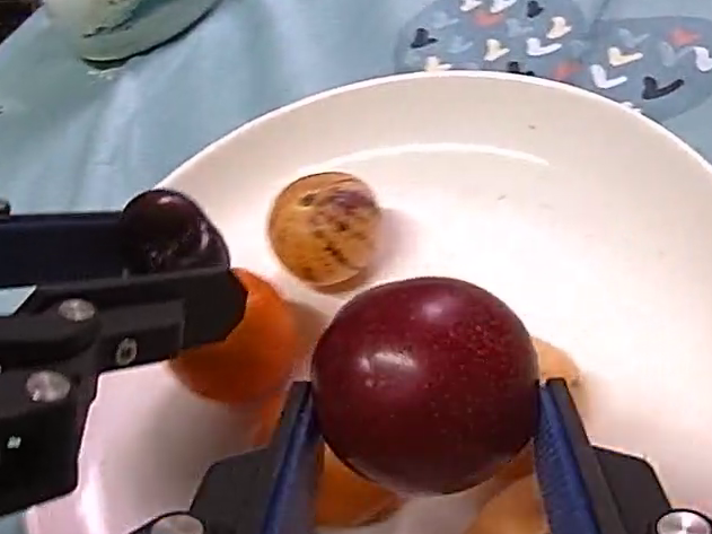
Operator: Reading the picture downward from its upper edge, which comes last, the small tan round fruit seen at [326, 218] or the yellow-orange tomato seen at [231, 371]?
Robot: the yellow-orange tomato
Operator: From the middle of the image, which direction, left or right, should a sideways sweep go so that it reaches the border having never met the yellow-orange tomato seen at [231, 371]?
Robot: right
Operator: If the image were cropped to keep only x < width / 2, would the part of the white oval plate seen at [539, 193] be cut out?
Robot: yes
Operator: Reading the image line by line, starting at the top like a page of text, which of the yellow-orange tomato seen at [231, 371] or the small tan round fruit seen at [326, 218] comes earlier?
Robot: the small tan round fruit
